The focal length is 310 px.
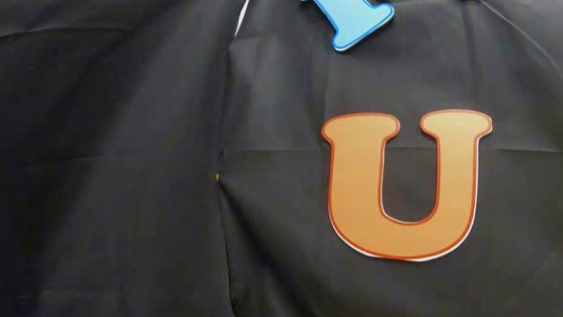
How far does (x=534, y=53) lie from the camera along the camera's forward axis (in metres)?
0.328

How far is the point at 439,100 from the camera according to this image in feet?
1.437

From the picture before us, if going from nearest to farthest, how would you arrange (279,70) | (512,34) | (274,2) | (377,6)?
1. (512,34)
2. (377,6)
3. (279,70)
4. (274,2)

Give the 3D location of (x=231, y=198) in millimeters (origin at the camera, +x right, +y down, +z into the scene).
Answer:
(-111, 93, 644)

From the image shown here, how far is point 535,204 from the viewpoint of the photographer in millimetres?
309

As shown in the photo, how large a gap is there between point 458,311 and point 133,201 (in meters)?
0.669

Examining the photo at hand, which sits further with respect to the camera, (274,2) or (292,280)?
(274,2)

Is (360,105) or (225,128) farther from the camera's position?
(225,128)

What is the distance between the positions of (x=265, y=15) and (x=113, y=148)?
0.515 meters

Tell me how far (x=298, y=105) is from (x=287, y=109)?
0.083 feet

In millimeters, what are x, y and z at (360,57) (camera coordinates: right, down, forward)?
(140, -234, 553)

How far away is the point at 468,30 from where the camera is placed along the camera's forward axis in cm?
41.2

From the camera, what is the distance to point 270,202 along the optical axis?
58.4 cm

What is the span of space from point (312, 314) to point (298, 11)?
2.570 feet

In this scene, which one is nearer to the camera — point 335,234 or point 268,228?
point 335,234

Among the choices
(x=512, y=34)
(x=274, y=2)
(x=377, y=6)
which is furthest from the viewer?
(x=274, y=2)

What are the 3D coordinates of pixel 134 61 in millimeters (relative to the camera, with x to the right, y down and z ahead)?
(-366, -281, 631)

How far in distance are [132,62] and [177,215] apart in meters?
0.426

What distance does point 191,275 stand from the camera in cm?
60.6

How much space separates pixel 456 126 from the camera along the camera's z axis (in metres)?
0.410

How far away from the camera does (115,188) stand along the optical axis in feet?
1.917

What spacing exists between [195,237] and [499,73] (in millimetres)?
688

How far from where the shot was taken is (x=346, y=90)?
0.558 m
